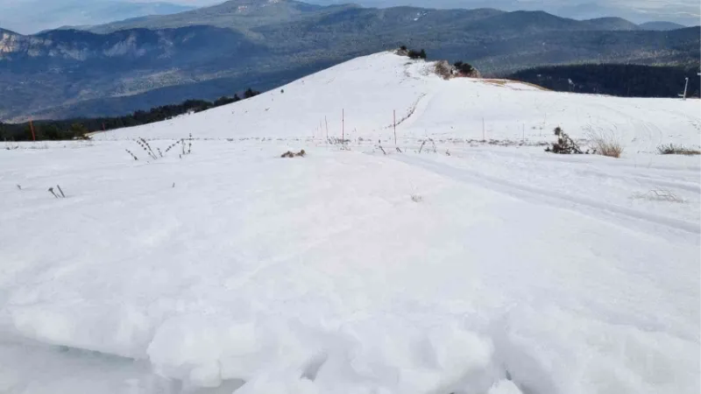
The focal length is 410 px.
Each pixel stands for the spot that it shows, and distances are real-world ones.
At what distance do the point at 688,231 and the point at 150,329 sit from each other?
3.88 metres

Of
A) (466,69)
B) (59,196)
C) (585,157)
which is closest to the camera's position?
(59,196)

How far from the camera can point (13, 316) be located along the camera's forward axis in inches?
82.3

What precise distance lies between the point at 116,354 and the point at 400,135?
48.6ft

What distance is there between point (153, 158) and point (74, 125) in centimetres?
1852

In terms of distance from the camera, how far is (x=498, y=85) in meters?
31.0

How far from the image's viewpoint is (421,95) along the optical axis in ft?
89.1

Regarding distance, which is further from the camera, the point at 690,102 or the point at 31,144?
the point at 690,102

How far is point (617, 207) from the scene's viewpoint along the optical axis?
3895 millimetres

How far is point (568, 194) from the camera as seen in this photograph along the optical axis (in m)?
4.38

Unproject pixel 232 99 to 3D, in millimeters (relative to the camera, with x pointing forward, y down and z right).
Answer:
(49812, -11938, -14400)

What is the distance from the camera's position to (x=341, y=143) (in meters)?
10.8

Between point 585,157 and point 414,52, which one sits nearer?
point 585,157

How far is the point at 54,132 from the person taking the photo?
67.5 feet

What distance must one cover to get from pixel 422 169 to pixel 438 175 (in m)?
0.46

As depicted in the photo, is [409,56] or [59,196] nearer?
[59,196]

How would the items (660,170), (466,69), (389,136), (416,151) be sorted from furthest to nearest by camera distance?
(466,69) → (389,136) → (416,151) → (660,170)

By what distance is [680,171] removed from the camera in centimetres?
527

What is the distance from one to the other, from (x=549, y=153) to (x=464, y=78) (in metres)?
29.6

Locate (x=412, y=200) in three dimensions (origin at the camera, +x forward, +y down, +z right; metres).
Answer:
(3.99, 0.03, 0.60)

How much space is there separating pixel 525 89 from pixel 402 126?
542 inches

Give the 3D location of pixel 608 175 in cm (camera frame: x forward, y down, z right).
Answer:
(510, -27, 323)

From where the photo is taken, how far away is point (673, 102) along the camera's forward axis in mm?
20953
